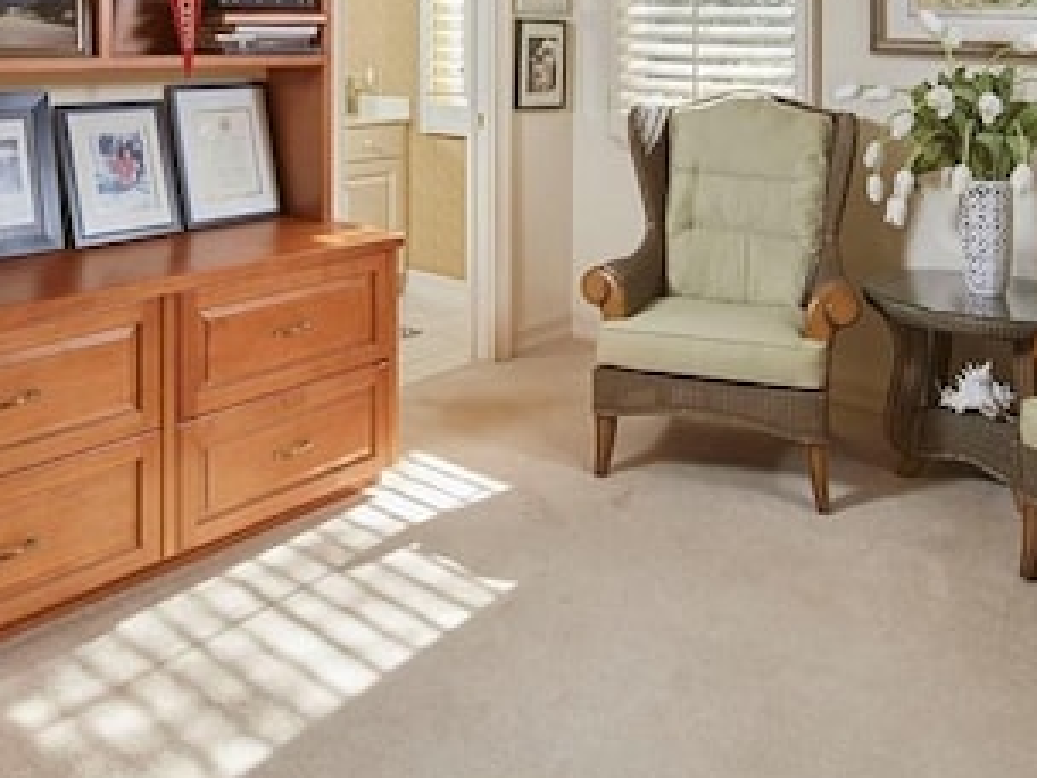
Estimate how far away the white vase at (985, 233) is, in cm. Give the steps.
Edge pixels: (986, 180), (986, 301)
Actual size ≈ 34.3 cm
Apparent size = 301 - 180 = 121 px
Focal length ≈ 1280 px
Distance from the camera = focal length × actual size / apparent size = 1280 × 34.3 / 121 = 362.8 cm
